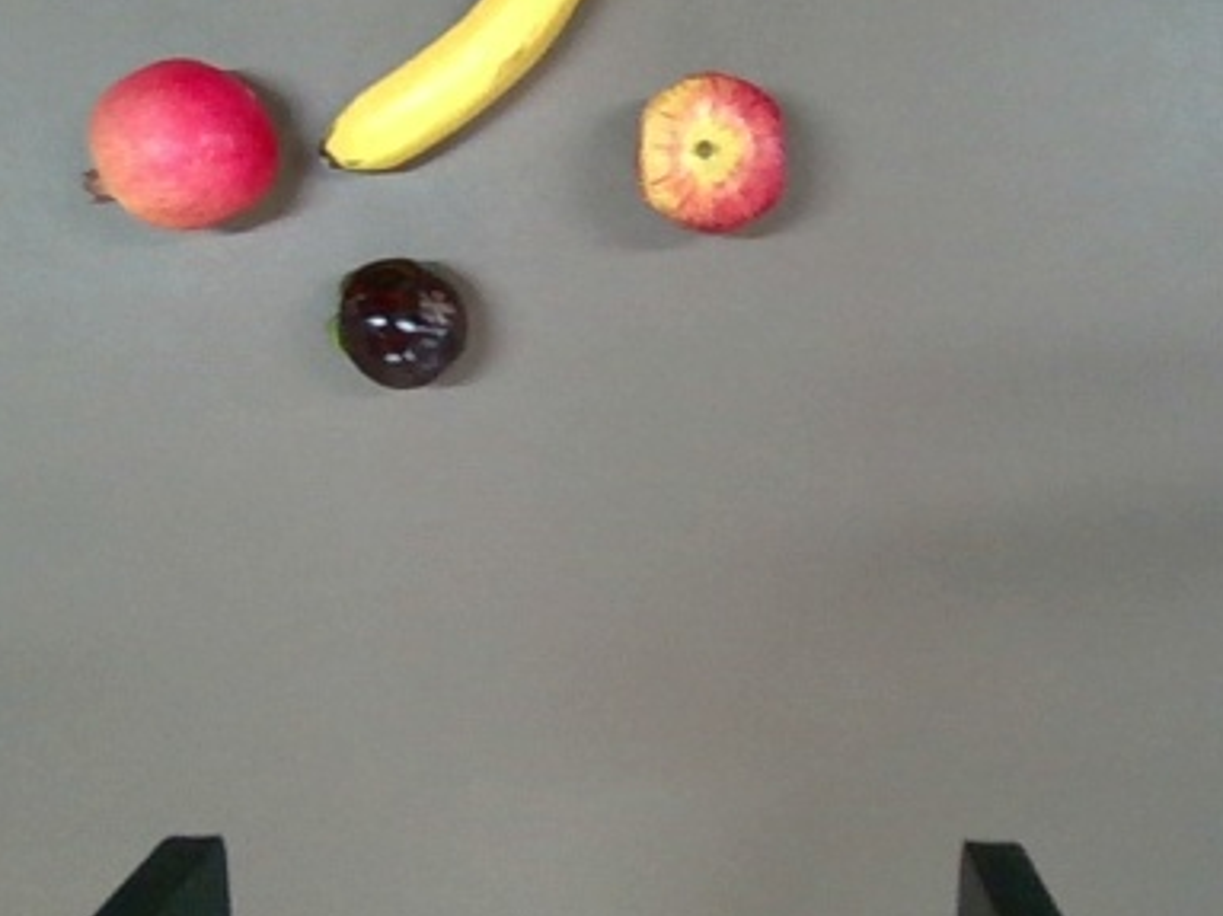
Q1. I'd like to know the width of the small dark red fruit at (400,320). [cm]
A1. The small dark red fruit at (400,320) measures 5.9 cm across.

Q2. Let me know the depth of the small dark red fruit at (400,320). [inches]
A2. The camera sees the small dark red fruit at (400,320) at a depth of 22.0 in.

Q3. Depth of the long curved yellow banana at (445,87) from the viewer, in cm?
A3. From the lens, the long curved yellow banana at (445,87) is about 55.6 cm away.

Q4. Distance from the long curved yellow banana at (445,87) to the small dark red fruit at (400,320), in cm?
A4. Measured point to point, the small dark red fruit at (400,320) and the long curved yellow banana at (445,87) are 10.7 cm apart.

